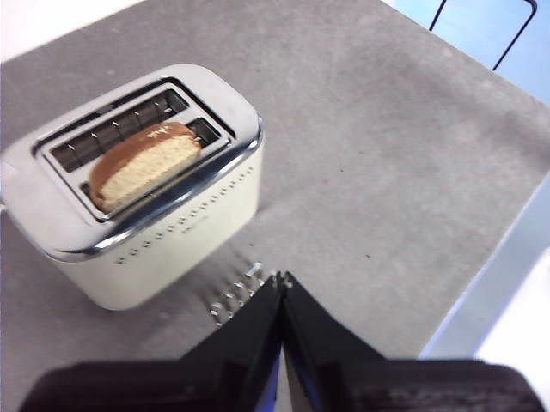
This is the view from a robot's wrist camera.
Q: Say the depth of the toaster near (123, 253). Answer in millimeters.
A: 363 millimeters
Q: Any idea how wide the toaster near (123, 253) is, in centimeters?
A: 25 centimeters
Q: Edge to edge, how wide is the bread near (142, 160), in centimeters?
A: 5 centimeters
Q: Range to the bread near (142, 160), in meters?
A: 0.35 meters
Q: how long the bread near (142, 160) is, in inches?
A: 4 inches
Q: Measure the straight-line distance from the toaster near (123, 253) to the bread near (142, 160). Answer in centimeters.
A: 9 centimeters
